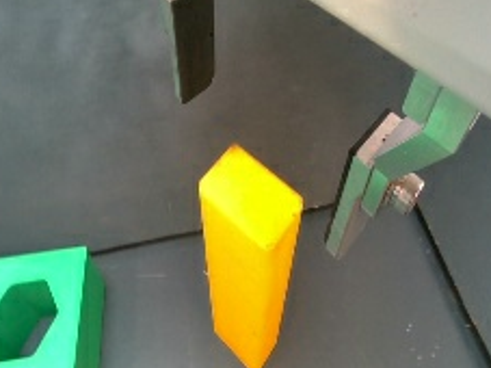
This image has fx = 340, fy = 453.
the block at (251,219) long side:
143mm.
